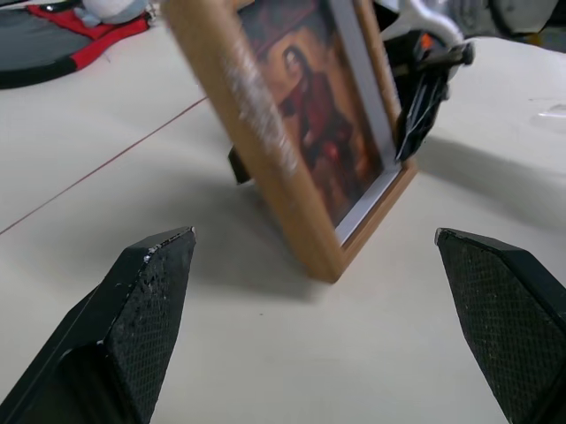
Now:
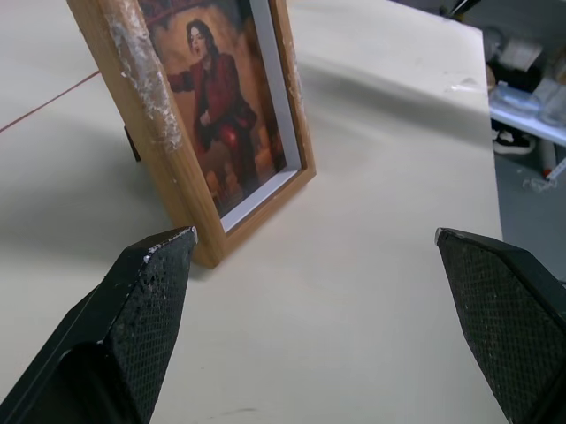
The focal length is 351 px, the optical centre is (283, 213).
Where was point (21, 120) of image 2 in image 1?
[130, 152]
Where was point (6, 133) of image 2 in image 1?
[118, 164]
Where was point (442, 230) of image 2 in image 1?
on the gripper
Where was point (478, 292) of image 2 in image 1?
on the gripper
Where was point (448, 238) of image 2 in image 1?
on the gripper
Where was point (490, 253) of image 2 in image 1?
on the gripper
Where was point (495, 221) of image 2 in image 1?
out of view
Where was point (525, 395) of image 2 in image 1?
on the gripper
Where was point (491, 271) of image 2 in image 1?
on the gripper
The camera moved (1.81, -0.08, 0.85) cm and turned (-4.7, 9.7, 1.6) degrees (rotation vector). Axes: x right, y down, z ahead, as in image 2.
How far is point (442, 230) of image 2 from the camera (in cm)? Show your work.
Match in image 1: it moves with the camera, so can't triangulate
Depth by eye ≈ 9.9 cm
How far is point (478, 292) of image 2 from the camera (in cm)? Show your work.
Match in image 1: it moves with the camera, so can't triangulate
Depth by eye ≈ 8.1 cm
